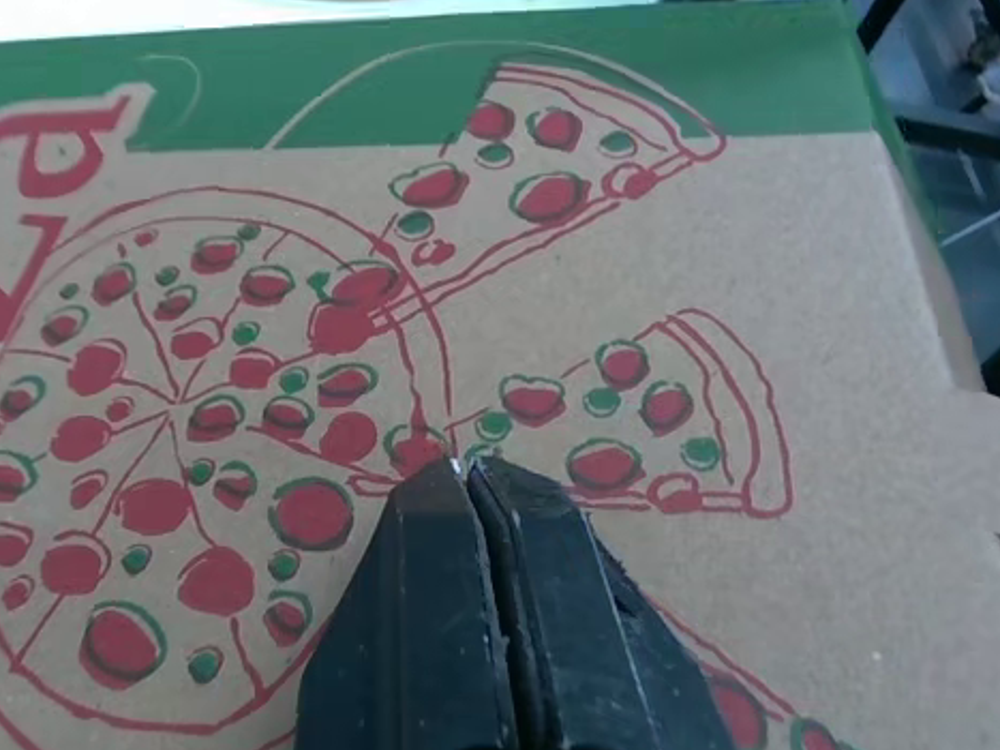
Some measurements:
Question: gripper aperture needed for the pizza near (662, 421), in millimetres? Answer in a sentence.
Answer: Edge to edge, the pizza near (662, 421) spans 37 mm.

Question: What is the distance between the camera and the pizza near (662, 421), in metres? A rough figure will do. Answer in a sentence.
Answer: The pizza near (662, 421) sits 0.11 m from the camera.

